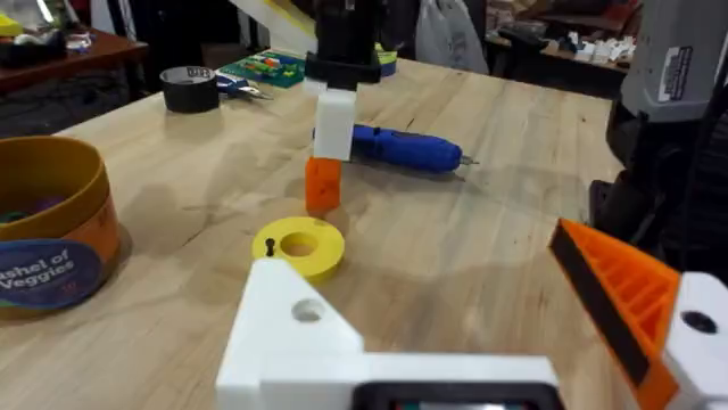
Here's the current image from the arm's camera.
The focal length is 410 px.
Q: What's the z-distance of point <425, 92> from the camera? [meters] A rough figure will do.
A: 0.81 m
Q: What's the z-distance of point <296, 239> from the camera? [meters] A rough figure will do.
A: 0.42 m
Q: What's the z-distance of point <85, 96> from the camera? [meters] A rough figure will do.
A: 3.01 m
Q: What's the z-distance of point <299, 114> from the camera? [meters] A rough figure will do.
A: 0.69 m
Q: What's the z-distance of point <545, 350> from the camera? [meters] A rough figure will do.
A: 0.34 m
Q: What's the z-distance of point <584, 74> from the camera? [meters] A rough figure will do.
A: 1.89 m
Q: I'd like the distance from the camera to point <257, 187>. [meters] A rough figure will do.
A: 0.51 m
